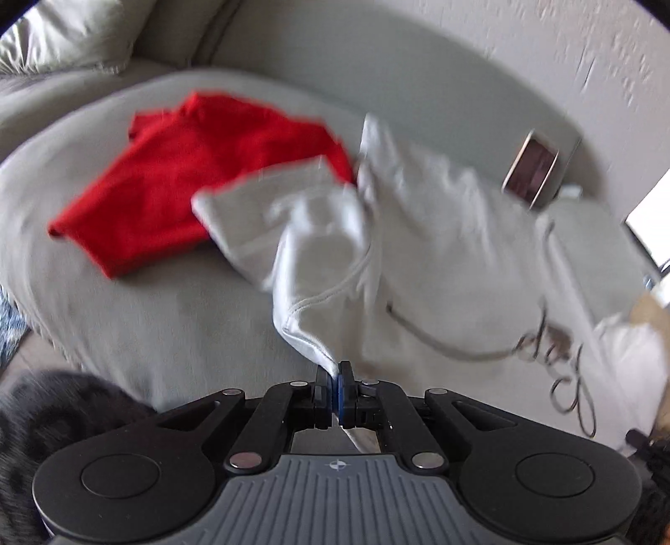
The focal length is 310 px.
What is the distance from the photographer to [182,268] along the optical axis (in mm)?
194

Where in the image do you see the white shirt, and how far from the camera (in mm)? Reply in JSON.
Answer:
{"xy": [418, 251], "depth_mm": 307}

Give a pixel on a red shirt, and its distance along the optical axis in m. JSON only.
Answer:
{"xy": [188, 176], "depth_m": 0.231}

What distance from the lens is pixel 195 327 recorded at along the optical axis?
0.587ft

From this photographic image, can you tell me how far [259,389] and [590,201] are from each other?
816 mm

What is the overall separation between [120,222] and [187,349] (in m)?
0.109

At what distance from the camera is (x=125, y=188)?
20.1 cm

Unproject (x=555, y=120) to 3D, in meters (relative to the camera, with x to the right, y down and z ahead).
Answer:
(0.459, -0.377, 0.475)

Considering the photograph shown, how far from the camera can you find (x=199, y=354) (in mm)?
172

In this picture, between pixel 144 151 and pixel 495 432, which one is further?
pixel 144 151

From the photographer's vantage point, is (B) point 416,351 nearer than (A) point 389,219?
Yes

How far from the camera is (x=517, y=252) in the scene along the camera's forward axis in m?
0.416

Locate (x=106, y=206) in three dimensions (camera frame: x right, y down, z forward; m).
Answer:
(-0.177, -0.068, 0.181)

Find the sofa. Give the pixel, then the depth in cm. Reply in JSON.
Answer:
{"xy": [167, 318], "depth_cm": 17.5}

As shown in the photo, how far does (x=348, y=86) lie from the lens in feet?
1.761

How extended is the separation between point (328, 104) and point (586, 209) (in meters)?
0.606

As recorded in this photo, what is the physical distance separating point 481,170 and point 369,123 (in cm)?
24.9

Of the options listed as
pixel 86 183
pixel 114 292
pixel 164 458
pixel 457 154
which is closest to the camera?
pixel 164 458

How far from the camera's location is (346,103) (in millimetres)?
553

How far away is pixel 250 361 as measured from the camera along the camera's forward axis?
17.9cm
